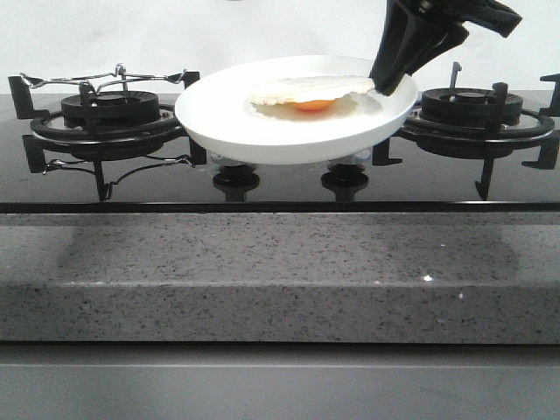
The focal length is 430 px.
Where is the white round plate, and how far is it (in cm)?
(214, 103), 37.8 cm
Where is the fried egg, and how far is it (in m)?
(308, 94), 0.303 m
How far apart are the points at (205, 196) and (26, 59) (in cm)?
40.3
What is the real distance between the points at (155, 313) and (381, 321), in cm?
12.6
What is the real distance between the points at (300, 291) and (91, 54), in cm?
71.7
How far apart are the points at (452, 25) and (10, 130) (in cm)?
81.4
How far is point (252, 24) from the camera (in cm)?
74.4
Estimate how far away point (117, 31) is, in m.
0.753
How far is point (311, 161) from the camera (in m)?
0.267
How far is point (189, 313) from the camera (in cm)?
23.9
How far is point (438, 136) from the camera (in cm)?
45.9
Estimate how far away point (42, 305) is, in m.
0.238
